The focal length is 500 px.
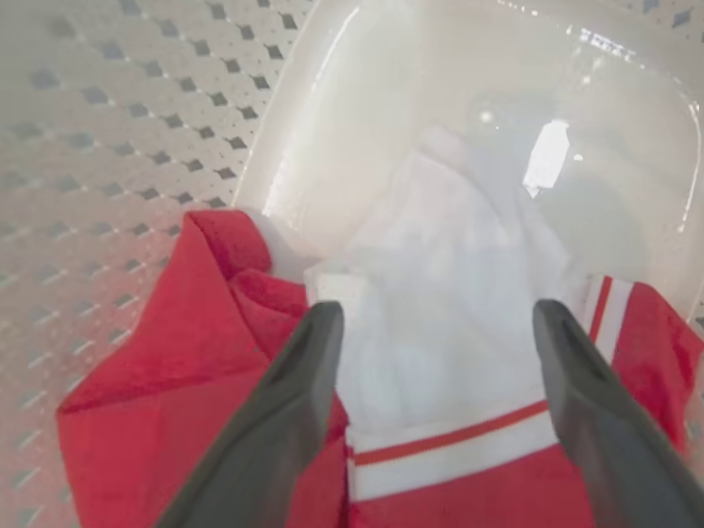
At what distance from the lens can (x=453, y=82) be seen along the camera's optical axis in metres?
0.204

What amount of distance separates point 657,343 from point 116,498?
0.589 feet

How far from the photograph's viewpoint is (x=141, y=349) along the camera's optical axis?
0.188 m

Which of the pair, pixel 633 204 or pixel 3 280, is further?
pixel 633 204

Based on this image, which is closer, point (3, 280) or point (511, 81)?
point (3, 280)

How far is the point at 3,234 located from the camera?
149 mm

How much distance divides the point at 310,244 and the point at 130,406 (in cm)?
9.2

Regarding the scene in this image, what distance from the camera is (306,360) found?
92 millimetres

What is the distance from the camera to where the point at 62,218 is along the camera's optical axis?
6.42 inches

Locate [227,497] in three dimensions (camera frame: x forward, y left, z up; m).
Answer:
(0.069, 0.016, -0.031)

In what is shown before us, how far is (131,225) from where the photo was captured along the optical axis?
188 millimetres

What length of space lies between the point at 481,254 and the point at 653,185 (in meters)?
0.077

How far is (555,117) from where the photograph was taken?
19.5cm

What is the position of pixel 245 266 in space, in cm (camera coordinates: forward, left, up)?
(20.8, 4.0, -0.1)

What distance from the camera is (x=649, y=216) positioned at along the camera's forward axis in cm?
18.3

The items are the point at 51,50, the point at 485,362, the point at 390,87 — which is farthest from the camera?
the point at 390,87

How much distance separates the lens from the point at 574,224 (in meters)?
0.193

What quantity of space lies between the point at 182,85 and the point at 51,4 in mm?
50

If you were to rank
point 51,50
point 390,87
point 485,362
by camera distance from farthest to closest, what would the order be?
point 390,87
point 485,362
point 51,50

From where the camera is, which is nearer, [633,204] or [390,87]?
[633,204]

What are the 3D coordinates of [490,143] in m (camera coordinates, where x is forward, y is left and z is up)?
(0.202, -0.057, 0.050)

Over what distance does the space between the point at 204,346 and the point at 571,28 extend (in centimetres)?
17.9

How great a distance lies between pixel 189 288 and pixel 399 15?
13.3 centimetres
